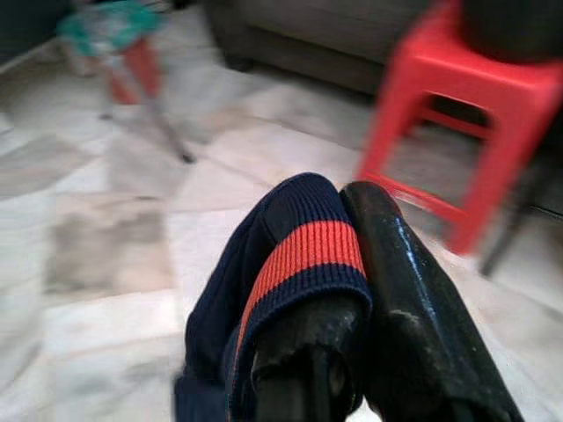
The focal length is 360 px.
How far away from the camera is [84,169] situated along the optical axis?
3.463 feet

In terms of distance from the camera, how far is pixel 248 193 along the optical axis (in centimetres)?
97.1

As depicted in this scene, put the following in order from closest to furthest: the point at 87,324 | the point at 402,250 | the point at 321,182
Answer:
the point at 402,250 < the point at 321,182 < the point at 87,324

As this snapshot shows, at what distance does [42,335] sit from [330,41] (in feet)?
3.328

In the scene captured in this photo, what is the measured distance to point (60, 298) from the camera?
0.830m

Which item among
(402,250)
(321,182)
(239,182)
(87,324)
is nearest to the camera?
(402,250)

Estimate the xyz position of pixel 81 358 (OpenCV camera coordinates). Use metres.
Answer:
(-0.429, 0.322, 0.753)

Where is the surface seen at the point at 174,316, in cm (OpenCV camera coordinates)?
(-24.2, 24.4, 79.2)

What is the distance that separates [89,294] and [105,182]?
340 mm

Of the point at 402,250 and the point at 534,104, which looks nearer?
the point at 402,250

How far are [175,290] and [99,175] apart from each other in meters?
0.457

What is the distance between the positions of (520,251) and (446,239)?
0.172 m

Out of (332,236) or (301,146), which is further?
(301,146)

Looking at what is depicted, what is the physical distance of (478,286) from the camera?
2.650 ft

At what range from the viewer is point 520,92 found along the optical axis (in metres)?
0.562

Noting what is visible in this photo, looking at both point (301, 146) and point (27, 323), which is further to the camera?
point (301, 146)

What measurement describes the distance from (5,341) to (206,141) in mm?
701

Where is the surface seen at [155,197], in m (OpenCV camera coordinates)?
(-0.352, -0.025, 0.978)

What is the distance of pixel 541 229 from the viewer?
0.883 m

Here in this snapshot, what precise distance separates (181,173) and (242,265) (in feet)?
3.193

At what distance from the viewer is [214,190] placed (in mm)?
984

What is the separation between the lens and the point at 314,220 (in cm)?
6.7

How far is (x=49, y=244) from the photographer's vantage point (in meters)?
0.904
